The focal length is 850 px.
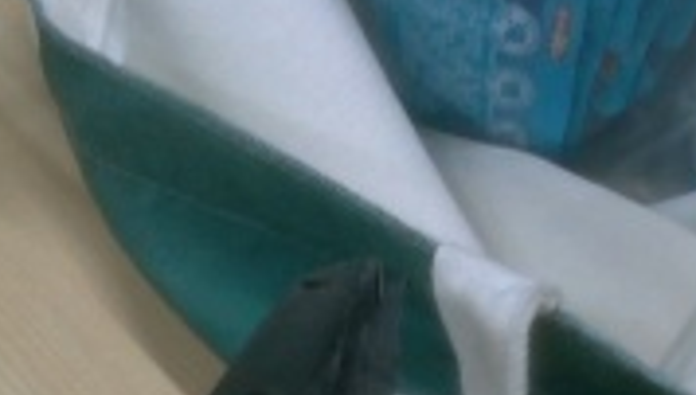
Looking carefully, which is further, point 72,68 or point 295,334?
point 72,68

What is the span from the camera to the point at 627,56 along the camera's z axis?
17.9 centimetres

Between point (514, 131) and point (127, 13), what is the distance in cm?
9.5

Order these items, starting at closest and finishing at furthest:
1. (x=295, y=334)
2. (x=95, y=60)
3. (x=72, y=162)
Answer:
(x=295, y=334)
(x=95, y=60)
(x=72, y=162)

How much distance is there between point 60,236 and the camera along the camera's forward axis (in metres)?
0.255

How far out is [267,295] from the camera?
0.611 feet

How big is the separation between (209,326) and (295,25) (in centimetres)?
6.8

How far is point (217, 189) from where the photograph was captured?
0.188 m

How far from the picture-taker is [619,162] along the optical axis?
0.201 meters

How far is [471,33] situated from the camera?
0.633 feet

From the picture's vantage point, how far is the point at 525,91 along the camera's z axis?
7.66 inches

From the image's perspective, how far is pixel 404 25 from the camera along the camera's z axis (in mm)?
207

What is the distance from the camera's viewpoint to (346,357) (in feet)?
0.268

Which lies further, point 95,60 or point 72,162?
point 72,162

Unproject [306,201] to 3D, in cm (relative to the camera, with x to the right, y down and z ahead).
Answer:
(-0.7, 0.1, 16.7)

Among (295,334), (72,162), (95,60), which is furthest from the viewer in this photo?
(72,162)

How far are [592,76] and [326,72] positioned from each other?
0.058 m

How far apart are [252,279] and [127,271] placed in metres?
0.066

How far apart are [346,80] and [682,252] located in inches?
3.20

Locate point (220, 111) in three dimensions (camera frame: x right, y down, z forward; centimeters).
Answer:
(-2.6, -1.8, 19.3)

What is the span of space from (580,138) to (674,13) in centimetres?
3.9

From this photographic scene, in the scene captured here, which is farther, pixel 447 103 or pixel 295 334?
pixel 447 103

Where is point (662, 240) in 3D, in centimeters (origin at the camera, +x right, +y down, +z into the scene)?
(6.9, 0.9, 17.7)
